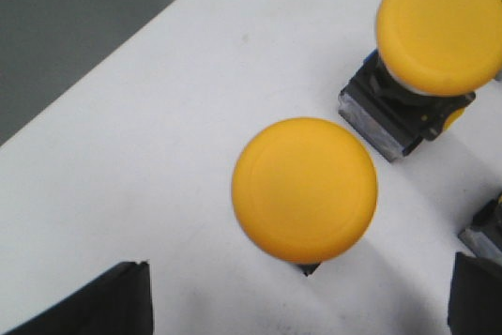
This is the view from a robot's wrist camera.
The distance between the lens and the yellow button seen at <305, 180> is 0.118 meters.
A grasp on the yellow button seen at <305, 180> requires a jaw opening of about 0.037 meters.
